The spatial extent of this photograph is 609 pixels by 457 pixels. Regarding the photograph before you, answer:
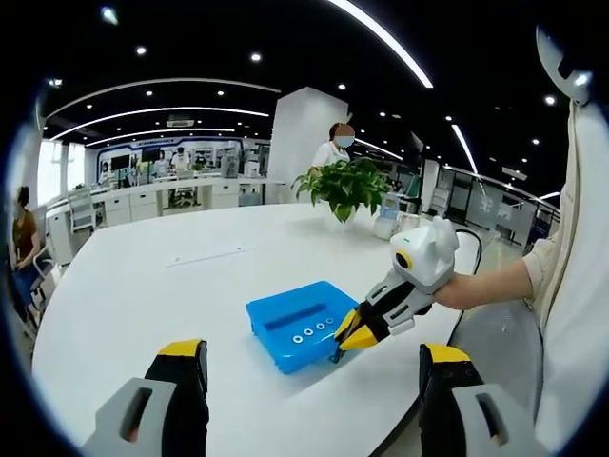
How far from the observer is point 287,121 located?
2745 mm

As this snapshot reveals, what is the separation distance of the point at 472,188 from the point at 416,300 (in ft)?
19.43

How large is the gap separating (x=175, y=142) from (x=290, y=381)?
6254mm

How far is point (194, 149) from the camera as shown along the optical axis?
14.490ft

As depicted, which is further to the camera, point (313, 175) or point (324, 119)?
point (324, 119)

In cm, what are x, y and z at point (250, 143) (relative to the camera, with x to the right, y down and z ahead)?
(-184.3, -289.6, 494.0)

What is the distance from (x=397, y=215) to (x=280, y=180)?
2.60m

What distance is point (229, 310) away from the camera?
339 mm

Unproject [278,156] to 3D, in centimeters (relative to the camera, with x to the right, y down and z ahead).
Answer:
(-62.0, -146.8, 304.0)

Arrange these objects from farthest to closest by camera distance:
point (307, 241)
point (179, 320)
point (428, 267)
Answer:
point (307, 241) > point (179, 320) > point (428, 267)

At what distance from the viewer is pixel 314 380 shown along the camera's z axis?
9.19 inches

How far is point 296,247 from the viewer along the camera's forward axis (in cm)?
66.0

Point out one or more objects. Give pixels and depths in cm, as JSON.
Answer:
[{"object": "potted plant", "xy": [344, 186], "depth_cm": 71.5}, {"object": "container", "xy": [286, 315], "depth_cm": 34.2}]

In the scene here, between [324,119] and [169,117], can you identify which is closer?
[324,119]

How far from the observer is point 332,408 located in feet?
0.63

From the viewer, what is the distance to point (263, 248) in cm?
61.4

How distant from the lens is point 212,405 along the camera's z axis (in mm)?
166

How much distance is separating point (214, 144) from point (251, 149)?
114.7 centimetres
